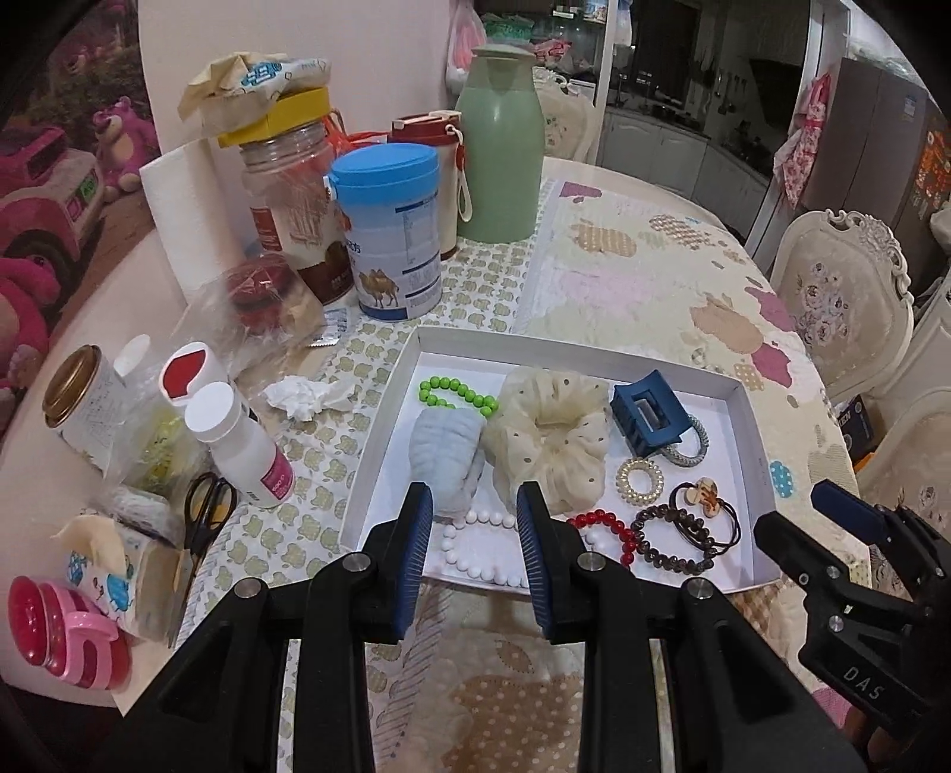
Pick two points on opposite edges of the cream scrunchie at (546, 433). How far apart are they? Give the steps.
True size: about 9.3 cm
Edge pixels: (482, 437), (607, 445)
Size in pixels = sqrt((607 - 482)^2 + (445 - 437)^2) = 125 px
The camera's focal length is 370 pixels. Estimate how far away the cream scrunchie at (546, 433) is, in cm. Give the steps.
Depth = focal length * true size / size in pixels = 370 * 9.3 / 125 = 27.5 cm
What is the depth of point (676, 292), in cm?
43.7
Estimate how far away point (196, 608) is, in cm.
18.9
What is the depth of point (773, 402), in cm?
32.9
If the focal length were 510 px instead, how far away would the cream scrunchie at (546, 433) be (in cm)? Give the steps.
Depth = focal length * true size / size in pixels = 510 * 9.3 / 125 = 37.9 cm
